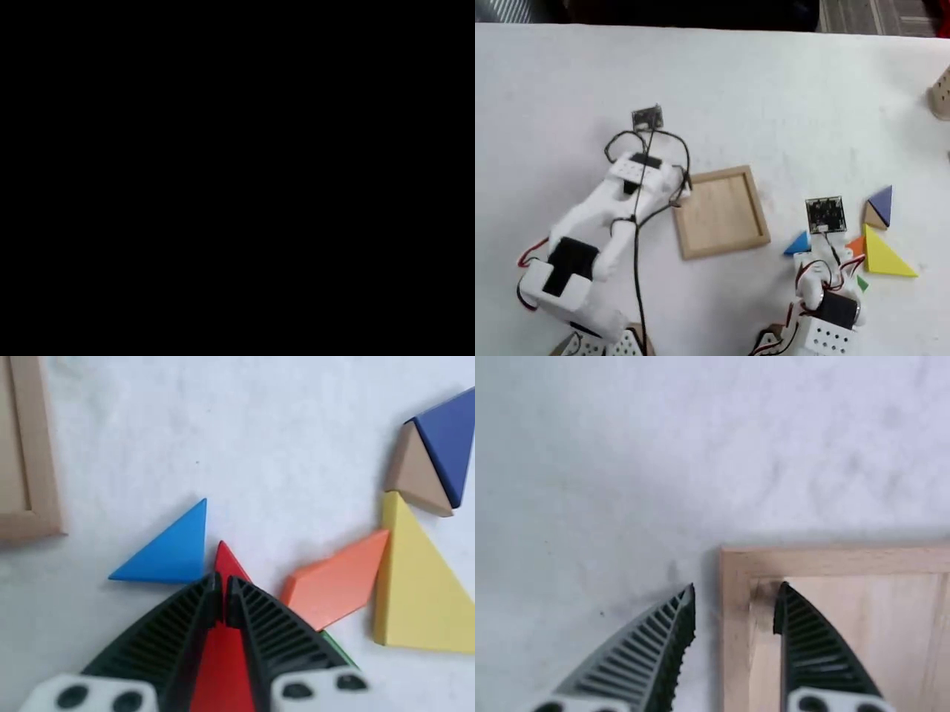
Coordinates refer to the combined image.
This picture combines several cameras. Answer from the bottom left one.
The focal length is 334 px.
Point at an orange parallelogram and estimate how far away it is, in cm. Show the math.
Pixel: (334, 580)
Endpoints: (329, 557), (358, 609)
Size in the image = √((358 − 329)² + (609 − 557)²) = 60 px
Actual size ≈ 2.5 cm
Depth = focal length × actual size / size in the image = 334 × 2.5 / 60 = 13.9 cm
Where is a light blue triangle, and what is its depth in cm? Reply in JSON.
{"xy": [167, 557], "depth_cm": 12.6}
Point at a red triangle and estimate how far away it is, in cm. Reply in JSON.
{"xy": [224, 559], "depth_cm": 13.3}
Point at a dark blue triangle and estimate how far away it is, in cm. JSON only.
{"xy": [449, 453], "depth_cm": 15.3}
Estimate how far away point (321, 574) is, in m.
0.137
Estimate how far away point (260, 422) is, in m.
0.146
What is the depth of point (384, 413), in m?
0.156
